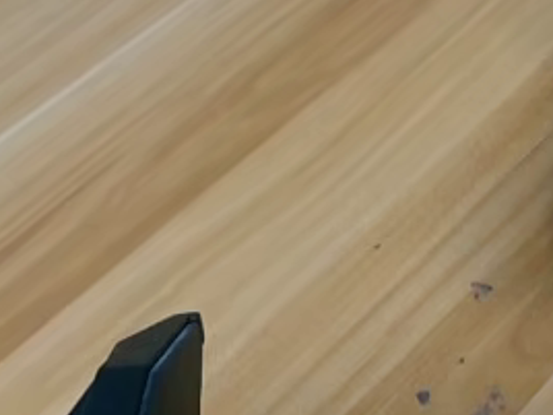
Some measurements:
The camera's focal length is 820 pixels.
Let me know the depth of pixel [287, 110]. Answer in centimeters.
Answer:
Its depth is about 32.2 centimeters.
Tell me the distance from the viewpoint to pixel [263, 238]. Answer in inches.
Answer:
Around 11.2 inches.
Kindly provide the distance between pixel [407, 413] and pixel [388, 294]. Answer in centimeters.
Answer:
It comes to 4.3 centimeters.
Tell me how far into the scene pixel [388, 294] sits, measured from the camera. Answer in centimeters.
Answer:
Approximately 26.2 centimeters.
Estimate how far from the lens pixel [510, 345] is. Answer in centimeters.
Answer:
Looks like 24.4 centimeters.
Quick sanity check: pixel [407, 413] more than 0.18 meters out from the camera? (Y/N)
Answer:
Y
